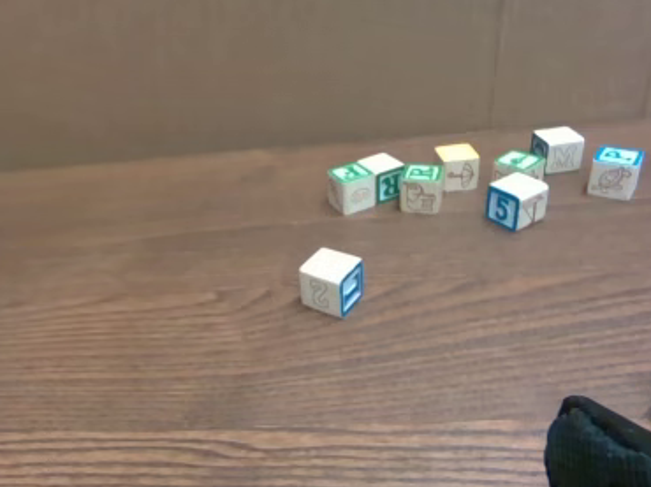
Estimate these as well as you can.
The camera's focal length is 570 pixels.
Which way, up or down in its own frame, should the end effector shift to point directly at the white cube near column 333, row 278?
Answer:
For pointing at the white cube near column 333, row 278, the required vertical shift in the tool frame is down.
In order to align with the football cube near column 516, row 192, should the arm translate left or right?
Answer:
right
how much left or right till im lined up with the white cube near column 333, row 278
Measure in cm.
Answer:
Estimate: 5.6 cm right.
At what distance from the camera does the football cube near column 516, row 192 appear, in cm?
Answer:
It's about 41.2 cm away.
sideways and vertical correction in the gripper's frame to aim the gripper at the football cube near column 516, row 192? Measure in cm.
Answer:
The gripper should go 19.7 cm right and 8.7 cm down.
